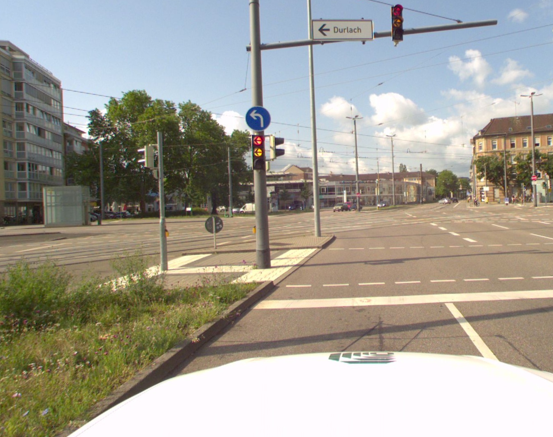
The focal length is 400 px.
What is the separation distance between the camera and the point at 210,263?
1168 cm

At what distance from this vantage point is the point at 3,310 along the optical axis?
554 centimetres

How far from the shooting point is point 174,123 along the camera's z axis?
62453 millimetres

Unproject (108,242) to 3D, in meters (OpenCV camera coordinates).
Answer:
(-8.25, 1.14, 22.66)

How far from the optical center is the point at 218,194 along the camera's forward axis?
77.2m

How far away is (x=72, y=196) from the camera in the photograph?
47.2 meters

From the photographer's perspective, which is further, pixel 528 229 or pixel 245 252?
pixel 528 229

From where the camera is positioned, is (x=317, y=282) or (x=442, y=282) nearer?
(x=442, y=282)

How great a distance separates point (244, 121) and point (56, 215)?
142 ft

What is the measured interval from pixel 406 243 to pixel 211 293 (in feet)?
31.8

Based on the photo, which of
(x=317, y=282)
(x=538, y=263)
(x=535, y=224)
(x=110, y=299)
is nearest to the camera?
(x=110, y=299)

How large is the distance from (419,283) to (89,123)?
7025 centimetres

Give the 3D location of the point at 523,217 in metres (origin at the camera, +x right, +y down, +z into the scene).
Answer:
(18.15, -0.02, 26.43)

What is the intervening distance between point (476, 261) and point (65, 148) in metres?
81.3

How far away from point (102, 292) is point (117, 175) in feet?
228

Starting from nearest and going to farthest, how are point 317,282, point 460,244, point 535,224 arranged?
point 317,282, point 460,244, point 535,224

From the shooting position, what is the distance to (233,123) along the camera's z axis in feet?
31.7

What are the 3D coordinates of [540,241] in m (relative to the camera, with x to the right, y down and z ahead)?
(9.64, 0.87, 13.04)

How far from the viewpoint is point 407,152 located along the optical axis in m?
31.5

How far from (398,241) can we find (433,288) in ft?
28.6

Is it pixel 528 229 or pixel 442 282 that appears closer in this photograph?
pixel 442 282

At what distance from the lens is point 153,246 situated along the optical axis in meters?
18.1

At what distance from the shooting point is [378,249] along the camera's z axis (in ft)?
41.3
